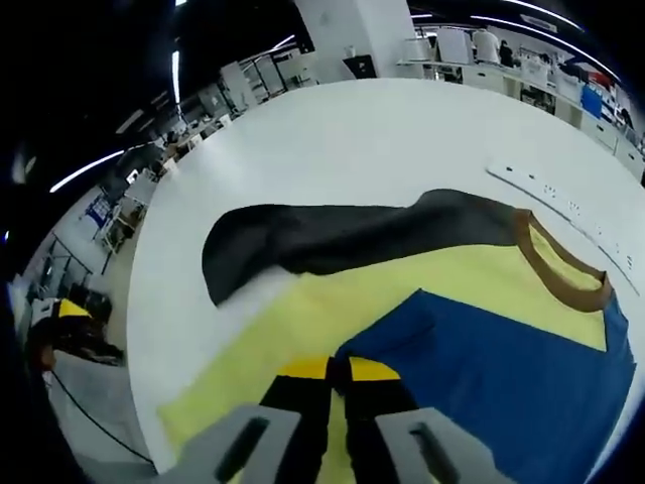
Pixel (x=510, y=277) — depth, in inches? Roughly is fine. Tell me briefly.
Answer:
Approximately 5 in.
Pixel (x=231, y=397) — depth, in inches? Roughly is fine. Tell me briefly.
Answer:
Approximately 5 in.
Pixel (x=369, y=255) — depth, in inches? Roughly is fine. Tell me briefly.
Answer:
Approximately 7 in.
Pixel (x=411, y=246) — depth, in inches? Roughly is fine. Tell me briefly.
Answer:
Approximately 7 in.
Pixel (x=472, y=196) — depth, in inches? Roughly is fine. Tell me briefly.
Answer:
Approximately 7 in.
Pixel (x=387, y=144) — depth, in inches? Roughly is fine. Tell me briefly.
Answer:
Approximately 11 in.
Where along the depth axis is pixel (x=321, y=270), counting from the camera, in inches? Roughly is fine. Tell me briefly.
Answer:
It's 7 in away.
